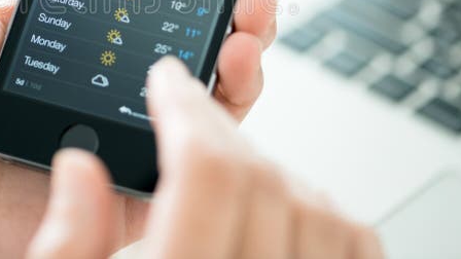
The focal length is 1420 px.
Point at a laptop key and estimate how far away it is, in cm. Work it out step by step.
Pixel: (365, 30)
Edges: (328, 11), (404, 50)
Apparent size = √((404 - 328)² + (50 - 11)²) = 85 px
True size ≈ 2.9 cm
Depth = focal length · true size / apparent size = 1420 · 2.9 / 85 = 48.4 cm
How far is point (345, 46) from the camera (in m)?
0.48
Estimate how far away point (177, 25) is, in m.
0.40
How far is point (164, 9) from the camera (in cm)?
40.5
